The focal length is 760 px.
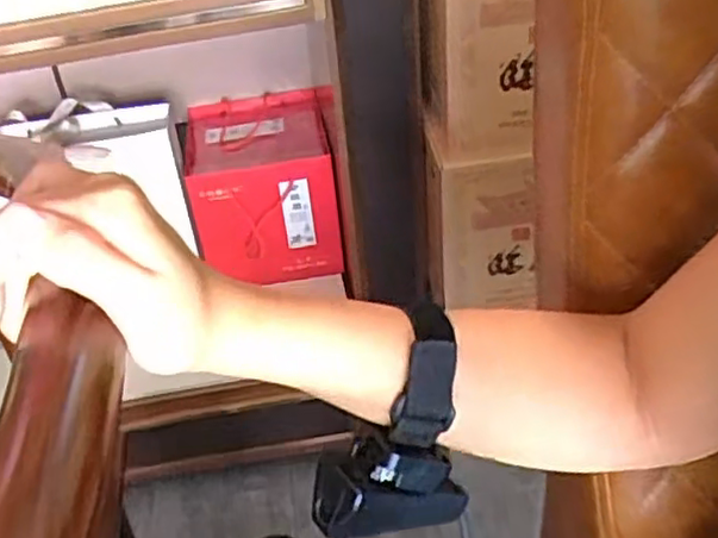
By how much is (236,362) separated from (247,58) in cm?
90.7

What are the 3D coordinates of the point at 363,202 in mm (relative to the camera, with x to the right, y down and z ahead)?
(5, -91, 1022)

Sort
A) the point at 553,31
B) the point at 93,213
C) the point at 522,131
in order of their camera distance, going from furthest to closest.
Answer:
1. the point at 522,131
2. the point at 553,31
3. the point at 93,213

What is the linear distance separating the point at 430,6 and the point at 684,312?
598 mm

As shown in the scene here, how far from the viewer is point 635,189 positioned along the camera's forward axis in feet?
1.281

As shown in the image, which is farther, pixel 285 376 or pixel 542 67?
pixel 542 67

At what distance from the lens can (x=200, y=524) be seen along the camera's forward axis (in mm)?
1175

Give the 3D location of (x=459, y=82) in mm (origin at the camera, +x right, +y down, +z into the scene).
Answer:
(110, -209, 842)

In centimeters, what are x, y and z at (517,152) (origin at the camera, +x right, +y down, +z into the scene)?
(18.2, -13.7, 88.8)

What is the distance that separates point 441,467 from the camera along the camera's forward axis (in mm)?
360

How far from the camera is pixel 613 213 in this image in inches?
15.68

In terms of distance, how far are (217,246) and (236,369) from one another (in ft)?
2.778

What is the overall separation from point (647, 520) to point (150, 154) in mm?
792

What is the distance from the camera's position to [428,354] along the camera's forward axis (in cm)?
34.0

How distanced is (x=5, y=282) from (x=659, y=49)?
0.298 m

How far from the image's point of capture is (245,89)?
123.5 centimetres

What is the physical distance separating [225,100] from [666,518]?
950mm

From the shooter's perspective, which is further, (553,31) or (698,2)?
(553,31)

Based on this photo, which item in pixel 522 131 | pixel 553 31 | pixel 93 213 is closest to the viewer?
pixel 93 213

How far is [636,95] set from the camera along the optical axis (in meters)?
0.364

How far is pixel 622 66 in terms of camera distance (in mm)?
356

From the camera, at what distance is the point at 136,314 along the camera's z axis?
28.1cm

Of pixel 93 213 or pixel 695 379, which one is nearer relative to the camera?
pixel 93 213
